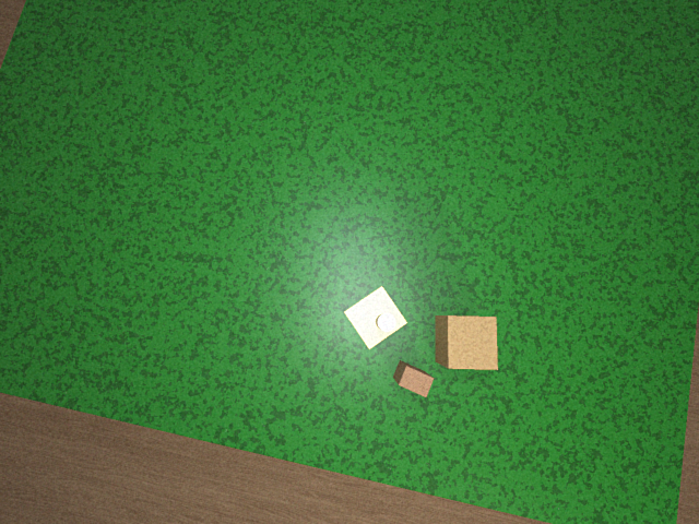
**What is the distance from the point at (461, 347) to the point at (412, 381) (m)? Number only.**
0.085

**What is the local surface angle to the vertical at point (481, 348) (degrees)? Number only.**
90

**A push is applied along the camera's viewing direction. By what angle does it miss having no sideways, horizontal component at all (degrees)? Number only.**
8

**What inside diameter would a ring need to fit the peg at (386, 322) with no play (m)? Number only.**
0.026

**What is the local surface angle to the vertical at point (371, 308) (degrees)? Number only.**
90

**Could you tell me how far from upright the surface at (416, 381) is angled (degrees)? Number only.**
90

